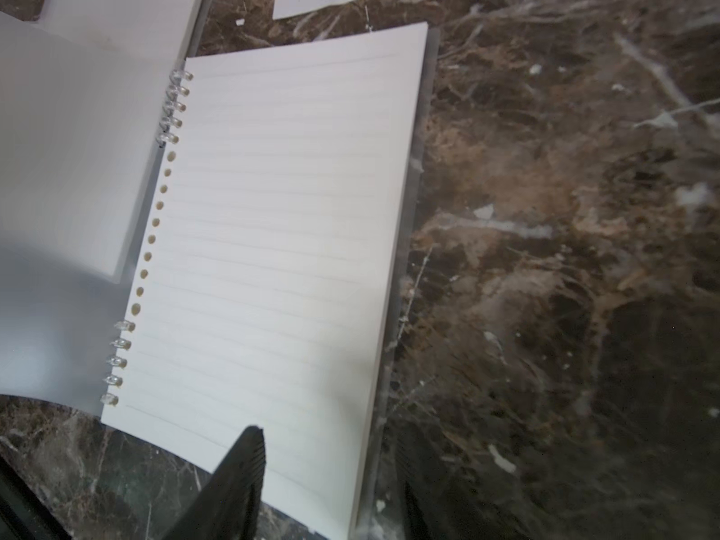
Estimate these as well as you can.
My fingers vs the lined notebook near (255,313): how far apart, left to right?

About 3.8 centimeters left, I think.

What's the vertical misalignment between the gripper heading and the lined notebook, seen in the wrist cam?

Target offset 0.3 centimeters up.

Teleop check — nudging the hand 4 centimeters forward, would it still be short of the lined notebook? Return a boolean.

true

